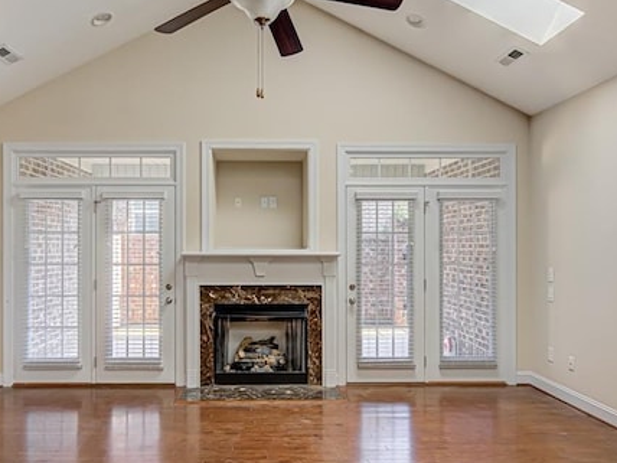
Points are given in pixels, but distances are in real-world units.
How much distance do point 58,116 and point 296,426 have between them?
12.3 ft

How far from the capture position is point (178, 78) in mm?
5067

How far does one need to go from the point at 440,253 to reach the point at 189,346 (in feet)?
8.94

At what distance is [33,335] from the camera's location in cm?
492

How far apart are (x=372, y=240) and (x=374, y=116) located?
49.5 inches

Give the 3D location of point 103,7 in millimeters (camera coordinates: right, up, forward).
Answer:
(-1740, 1894, 4179)

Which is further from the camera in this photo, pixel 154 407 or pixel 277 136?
pixel 277 136

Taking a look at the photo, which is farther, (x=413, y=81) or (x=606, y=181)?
(x=413, y=81)

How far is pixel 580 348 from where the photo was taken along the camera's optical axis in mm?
4728

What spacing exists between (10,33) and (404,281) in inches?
166

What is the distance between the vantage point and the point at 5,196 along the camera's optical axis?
4.90m

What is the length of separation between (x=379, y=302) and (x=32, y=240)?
142 inches

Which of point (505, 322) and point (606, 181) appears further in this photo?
point (505, 322)

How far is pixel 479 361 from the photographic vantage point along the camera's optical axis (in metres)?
5.42

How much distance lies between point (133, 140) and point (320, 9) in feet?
7.59

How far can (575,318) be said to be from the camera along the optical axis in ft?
15.7

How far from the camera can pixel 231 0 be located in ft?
8.51

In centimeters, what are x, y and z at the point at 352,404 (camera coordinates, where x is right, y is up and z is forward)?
(38, -155, 464)

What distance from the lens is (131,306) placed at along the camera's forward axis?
16.5 ft

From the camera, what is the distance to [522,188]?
5.49 m

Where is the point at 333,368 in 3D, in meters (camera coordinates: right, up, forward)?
(0.24, -1.38, 5.19)
